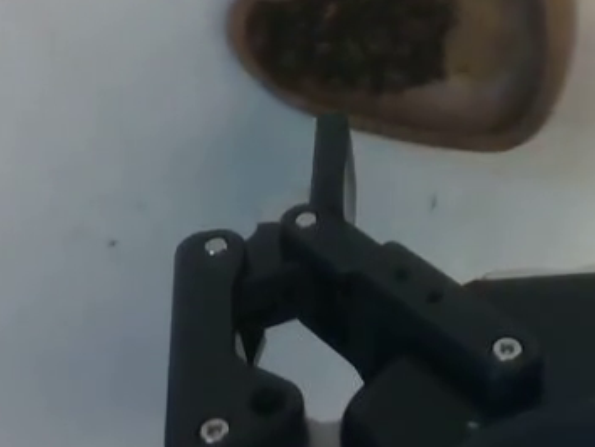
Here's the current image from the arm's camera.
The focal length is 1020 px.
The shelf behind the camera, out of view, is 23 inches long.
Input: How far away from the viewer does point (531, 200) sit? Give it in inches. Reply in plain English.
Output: 12.8 inches, roughly.
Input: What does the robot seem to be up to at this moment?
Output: It seems to be working near a brown dish of dark bits, perhaps to pick up or move some of them.
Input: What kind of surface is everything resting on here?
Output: A plain, pale surface
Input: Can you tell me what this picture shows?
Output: A black gripper with silver screws is held over a pale surface, near a brown dish holding a pile of small dark pieces.
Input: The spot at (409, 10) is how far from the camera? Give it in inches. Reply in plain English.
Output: About 11.6 inches.
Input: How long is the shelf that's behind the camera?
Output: The shelf is 23 inches long.
